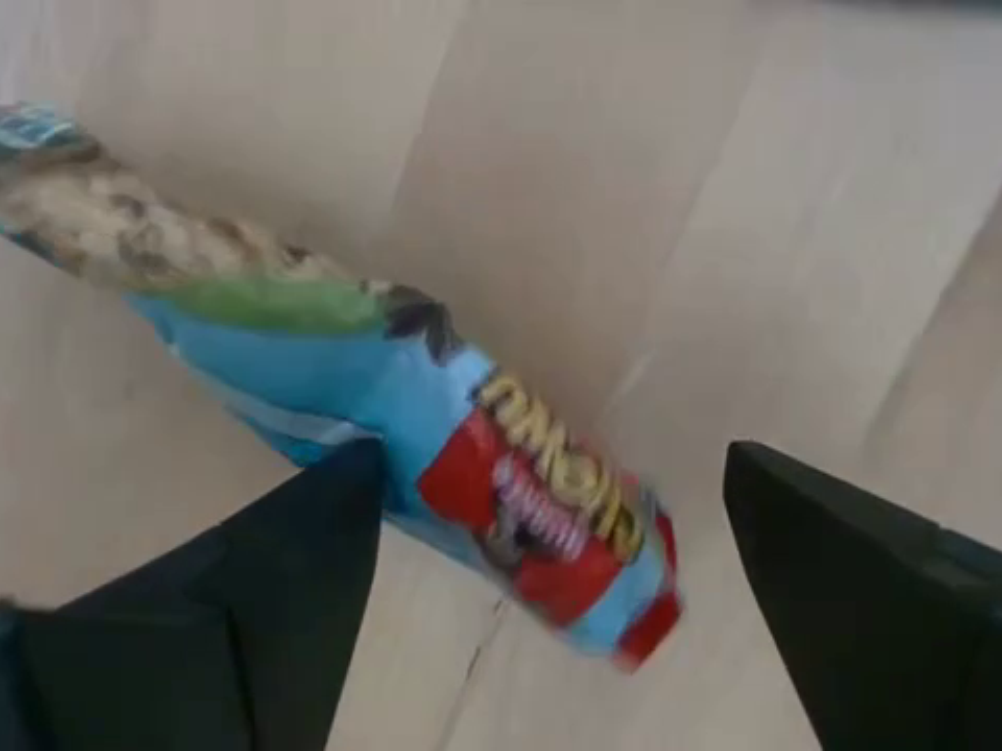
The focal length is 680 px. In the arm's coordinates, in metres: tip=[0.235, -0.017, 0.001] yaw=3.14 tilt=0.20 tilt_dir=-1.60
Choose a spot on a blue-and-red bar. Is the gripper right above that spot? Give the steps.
Blue-and-red bar: pixel (322, 353)
Spot straight below the gripper: (552, 488)
Offset right in the image ~ -0.034 m
Offset up in the image ~ 0.023 m
Image right, in the arm's axes = (cos(yaw), sin(yaw)) = (cos(3.14), sin(3.14)) = (-1.000, 0.002)
Image up, in the arm's axes = (-sin(yaw), cos(yaw)) = (-0.002, -1.000)
Move = offset right * image right + offset up * image up = -0.034 * (-1.000, 0.002) + 0.023 * (-0.002, -1.000) = (0.034, -0.023) m
New position = tip + move = (0.235, -0.017) + (0.034, -0.023) = (0.269, -0.040) m
Length of the move = sqrt(0.034**2 + (-0.023)**2) = 0.041 m
Lined up (within 0.02 m)? 0.041 >= 0.02, so no
